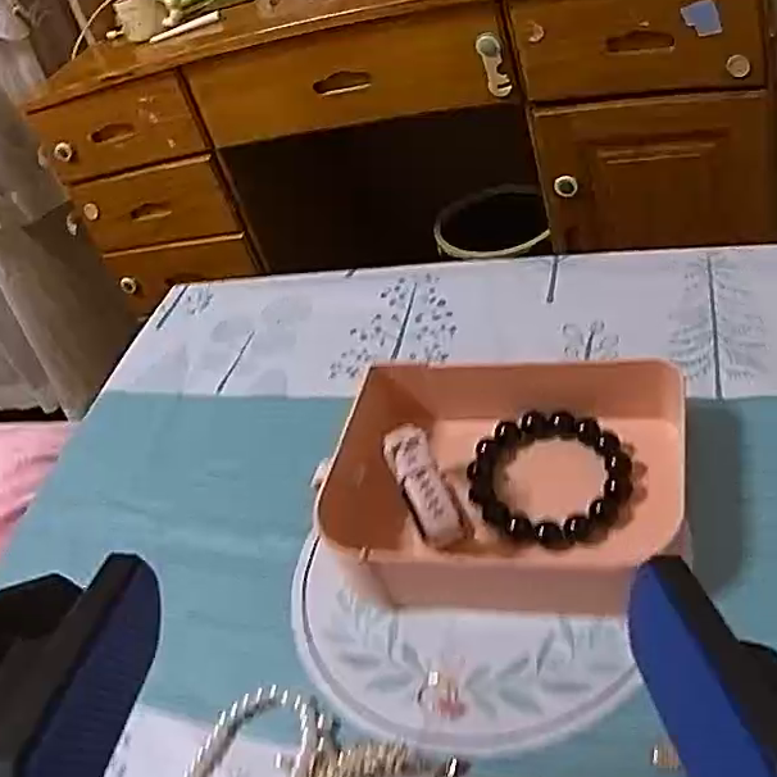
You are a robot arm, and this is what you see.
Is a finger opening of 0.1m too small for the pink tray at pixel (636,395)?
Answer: yes
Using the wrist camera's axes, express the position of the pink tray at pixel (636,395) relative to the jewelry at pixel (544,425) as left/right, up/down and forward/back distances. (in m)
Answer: right 0.05, up 0.02 and back 0.02
